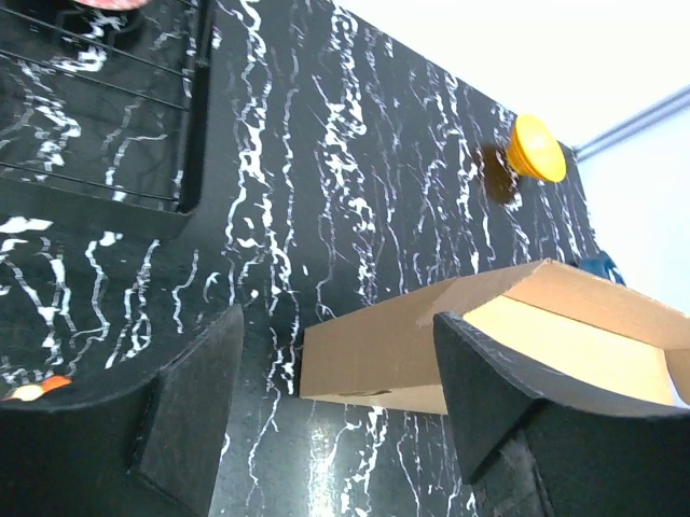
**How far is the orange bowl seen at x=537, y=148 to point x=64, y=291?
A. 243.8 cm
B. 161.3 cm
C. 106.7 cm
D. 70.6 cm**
D. 70.6 cm

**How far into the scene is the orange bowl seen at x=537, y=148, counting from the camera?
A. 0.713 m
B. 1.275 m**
A. 0.713 m

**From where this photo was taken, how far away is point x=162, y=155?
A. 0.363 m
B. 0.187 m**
A. 0.363 m

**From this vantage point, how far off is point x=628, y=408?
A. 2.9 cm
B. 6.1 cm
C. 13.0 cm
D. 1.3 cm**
B. 6.1 cm

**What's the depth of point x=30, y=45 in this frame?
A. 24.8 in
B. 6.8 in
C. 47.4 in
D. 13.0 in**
D. 13.0 in

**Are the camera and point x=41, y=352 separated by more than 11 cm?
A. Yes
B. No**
A. Yes

